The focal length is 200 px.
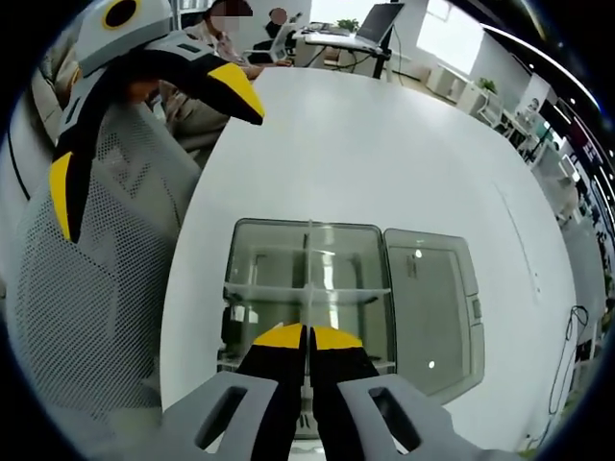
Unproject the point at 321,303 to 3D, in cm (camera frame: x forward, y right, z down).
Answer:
(17.0, 1.2, 5.9)

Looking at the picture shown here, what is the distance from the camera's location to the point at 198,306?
0.519ft

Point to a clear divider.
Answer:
(307, 264)

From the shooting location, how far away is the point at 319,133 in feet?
0.955

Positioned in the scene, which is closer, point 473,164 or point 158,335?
point 158,335

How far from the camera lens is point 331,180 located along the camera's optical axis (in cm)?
24.2

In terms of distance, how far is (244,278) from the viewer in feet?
0.557

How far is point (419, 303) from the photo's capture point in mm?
148

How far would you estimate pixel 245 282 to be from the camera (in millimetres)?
170

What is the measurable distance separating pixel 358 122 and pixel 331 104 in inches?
3.26

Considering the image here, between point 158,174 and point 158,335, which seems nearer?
point 158,335

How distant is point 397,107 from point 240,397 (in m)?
0.563

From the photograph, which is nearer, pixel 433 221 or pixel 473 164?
pixel 433 221

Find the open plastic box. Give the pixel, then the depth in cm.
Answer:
(280, 228), 15.6 cm

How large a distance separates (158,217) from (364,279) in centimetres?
23.3

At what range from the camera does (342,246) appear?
0.181m

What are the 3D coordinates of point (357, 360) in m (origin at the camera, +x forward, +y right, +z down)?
(0.070, 0.020, 0.052)

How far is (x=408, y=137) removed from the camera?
1.053 ft

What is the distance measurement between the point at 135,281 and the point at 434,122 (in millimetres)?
657
